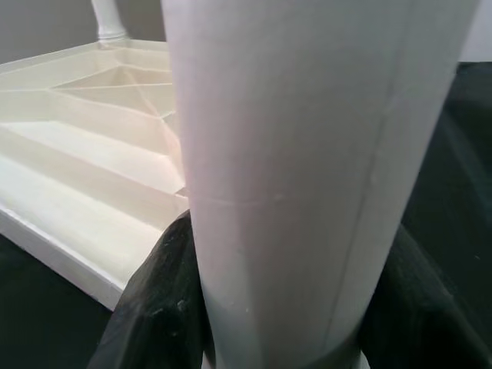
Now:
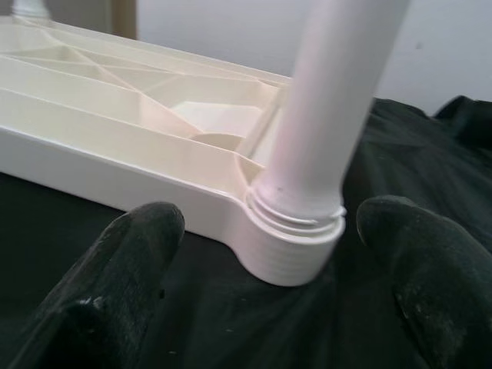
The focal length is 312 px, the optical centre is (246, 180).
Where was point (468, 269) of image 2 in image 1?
on the gripper
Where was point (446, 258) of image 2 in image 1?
on the gripper
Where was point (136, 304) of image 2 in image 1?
on the gripper
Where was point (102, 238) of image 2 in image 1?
on the gripper
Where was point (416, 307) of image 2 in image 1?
on the gripper
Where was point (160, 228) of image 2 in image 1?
on the gripper
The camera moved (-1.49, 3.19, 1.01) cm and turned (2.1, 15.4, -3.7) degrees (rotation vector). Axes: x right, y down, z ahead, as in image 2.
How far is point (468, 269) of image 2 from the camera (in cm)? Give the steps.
In image 1: it moves with the camera, so can't triangulate
Depth ≈ 6.1 cm
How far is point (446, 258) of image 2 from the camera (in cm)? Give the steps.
In image 1: it moves with the camera, so can't triangulate
Depth ≈ 6.5 cm
